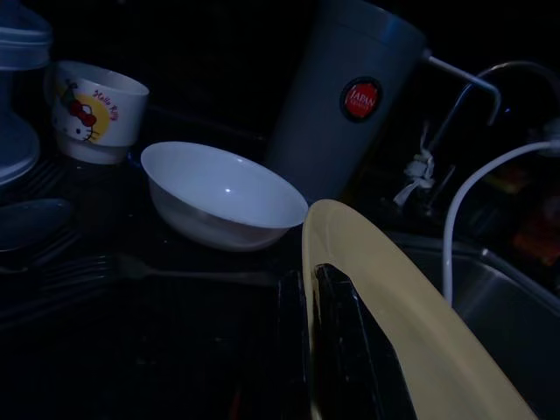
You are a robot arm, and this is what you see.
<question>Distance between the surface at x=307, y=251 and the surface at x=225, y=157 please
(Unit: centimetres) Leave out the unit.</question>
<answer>29.6</answer>
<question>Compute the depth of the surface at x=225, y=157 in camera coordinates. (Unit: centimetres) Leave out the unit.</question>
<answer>39.6</answer>
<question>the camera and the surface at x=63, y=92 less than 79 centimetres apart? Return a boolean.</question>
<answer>True</answer>
